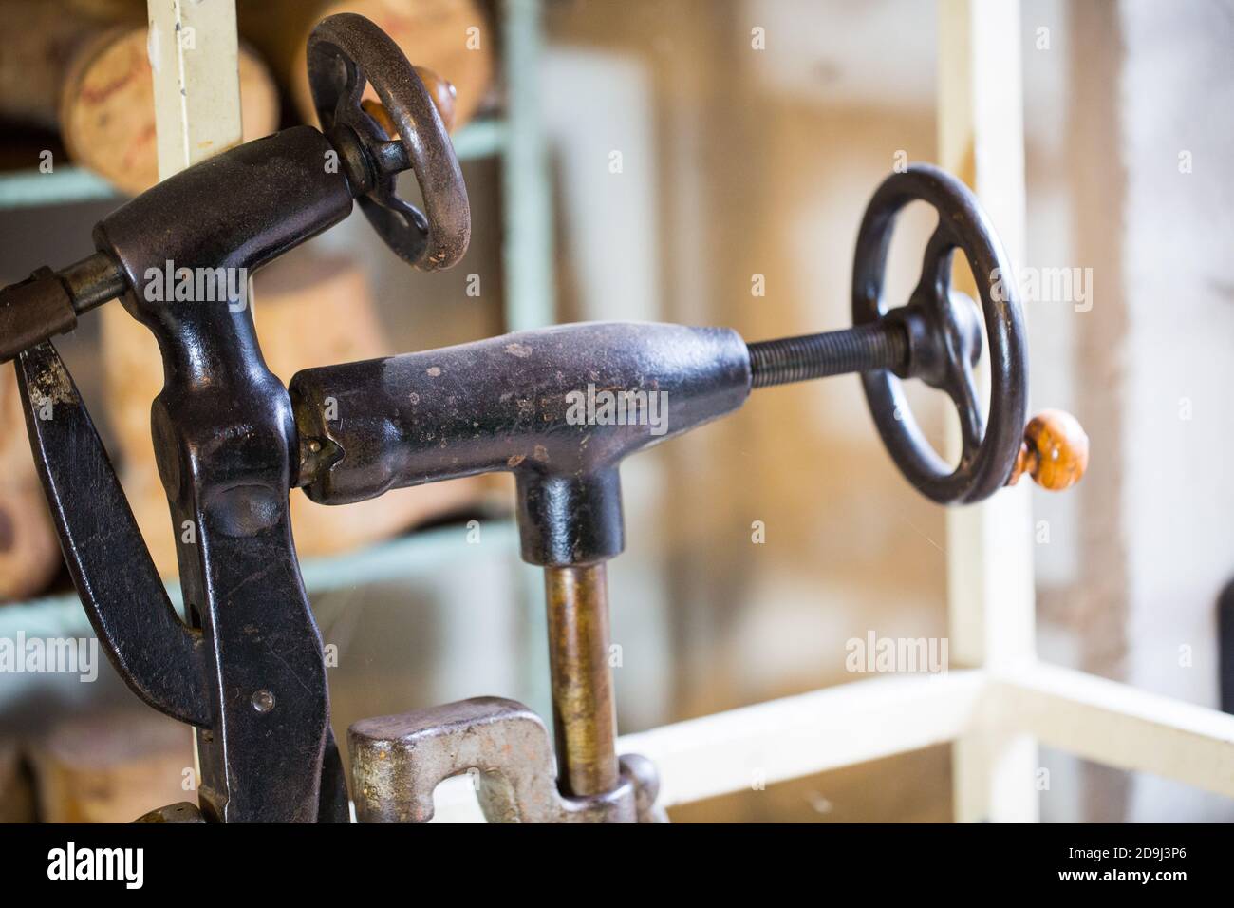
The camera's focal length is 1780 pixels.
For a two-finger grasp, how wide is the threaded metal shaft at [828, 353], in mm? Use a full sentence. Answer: In reality, the threaded metal shaft at [828, 353] is 20 millimeters wide.
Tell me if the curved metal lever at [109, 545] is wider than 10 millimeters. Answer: Yes.
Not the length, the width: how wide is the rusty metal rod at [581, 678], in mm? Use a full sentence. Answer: The width of the rusty metal rod at [581, 678] is 25 millimeters.
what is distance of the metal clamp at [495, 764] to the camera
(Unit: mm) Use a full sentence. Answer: From the viewpoint of this photo, the metal clamp at [495, 764] is 747 millimeters away.
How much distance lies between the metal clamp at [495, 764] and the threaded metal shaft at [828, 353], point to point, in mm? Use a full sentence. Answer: A straight line from the metal clamp at [495, 764] to the threaded metal shaft at [828, 353] would be 241 millimeters long.
